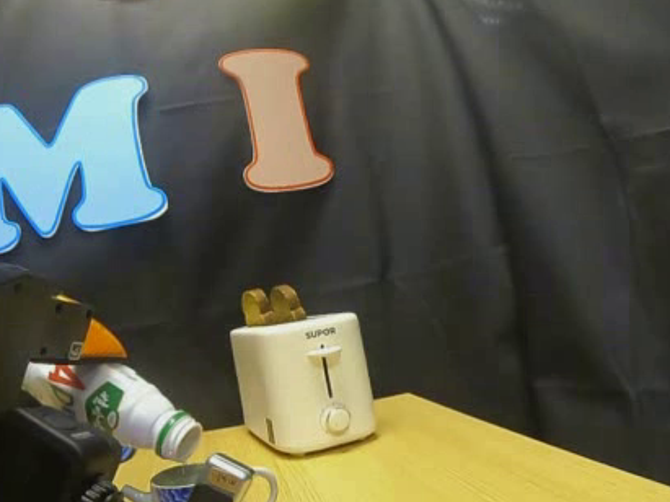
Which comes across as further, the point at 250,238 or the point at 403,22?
the point at 403,22

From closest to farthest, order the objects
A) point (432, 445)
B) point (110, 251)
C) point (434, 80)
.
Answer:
point (432, 445) < point (110, 251) < point (434, 80)

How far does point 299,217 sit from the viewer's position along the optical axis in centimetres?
86.0

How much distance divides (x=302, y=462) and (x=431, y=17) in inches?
36.57

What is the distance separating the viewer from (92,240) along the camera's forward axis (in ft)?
2.443

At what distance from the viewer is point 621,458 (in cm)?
56.4

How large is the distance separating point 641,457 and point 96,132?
0.979 m

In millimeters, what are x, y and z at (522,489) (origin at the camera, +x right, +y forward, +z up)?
(149, 332, -190)

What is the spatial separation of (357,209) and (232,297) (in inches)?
10.83

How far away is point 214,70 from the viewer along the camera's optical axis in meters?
0.889

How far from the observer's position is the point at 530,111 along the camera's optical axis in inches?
29.90

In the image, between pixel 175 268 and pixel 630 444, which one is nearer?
pixel 630 444

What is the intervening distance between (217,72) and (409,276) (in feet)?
1.748

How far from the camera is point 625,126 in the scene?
62.1 centimetres

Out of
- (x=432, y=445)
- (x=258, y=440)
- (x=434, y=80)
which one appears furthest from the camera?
(x=434, y=80)

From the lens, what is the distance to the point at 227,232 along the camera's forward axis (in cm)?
81.6

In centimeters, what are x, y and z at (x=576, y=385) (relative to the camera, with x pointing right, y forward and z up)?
(34.4, 64.9, -19.1)

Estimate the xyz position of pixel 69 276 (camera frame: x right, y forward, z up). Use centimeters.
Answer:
(-40.2, 72.0, -3.2)

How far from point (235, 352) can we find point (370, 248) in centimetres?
32.1

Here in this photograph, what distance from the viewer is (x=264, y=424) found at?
0.582 m

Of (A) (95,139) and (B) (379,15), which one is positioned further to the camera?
(B) (379,15)

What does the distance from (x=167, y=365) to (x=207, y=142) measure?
0.424 metres

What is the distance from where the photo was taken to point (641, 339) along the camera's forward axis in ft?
1.916
